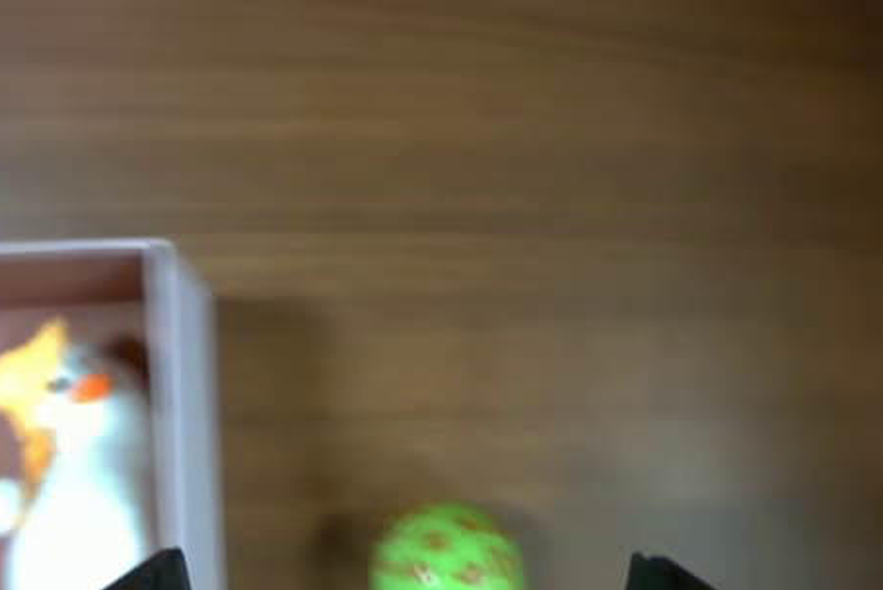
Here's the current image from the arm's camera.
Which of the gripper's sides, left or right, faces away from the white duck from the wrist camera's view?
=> right
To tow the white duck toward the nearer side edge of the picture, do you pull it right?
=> no
